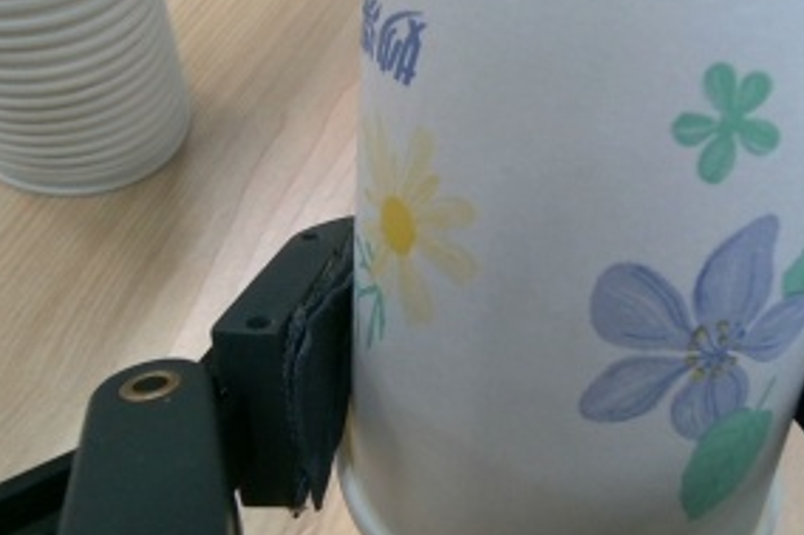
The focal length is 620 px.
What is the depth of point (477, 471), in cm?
6.9
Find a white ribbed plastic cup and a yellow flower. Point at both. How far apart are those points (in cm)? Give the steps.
White ribbed plastic cup: at (35, 38), depth ≈ 16.6 cm
Yellow flower: at (409, 222), depth ≈ 6.4 cm
Difference in the image plane ≈ 12.9 cm
Depth difference = 16.6 - 6.4 = 10.2 cm
Straight-line distance = √(difference in the image plane² + depth difference²) = √(12.9² + 10.2²) = 16.4 cm
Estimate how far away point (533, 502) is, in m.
0.07
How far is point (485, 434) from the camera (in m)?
0.07
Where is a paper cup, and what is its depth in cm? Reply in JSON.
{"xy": [629, 66], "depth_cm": 5.1}
